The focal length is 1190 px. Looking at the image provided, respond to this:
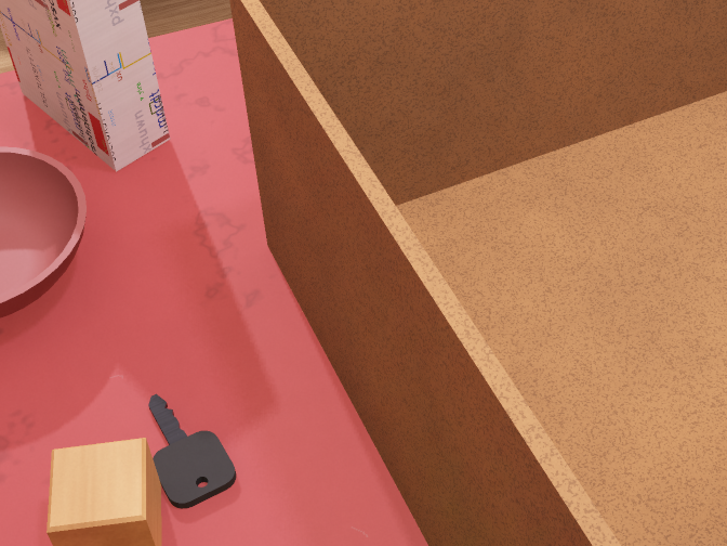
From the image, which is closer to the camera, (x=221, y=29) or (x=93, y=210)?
(x=93, y=210)

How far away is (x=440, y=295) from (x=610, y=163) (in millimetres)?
218

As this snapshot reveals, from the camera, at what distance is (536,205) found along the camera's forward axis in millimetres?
458

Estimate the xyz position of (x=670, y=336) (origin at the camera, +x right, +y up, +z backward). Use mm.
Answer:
(105, -22, -413)

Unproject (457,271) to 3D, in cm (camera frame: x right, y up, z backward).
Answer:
(3.4, 0.1, -43.8)

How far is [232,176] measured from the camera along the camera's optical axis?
1.582ft

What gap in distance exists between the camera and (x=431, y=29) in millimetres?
408

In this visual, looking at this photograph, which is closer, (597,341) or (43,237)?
(597,341)

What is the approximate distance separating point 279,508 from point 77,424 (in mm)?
79

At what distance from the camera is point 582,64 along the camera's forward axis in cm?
45.1

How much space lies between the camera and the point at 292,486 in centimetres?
38.3

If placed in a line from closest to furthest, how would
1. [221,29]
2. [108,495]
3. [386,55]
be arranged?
[108,495], [386,55], [221,29]

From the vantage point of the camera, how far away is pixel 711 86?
1.612 feet

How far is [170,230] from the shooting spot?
0.463 metres

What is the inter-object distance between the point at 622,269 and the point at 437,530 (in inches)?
5.35

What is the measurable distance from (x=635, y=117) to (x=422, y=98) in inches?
4.14

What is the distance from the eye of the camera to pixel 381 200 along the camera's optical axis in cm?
29.7
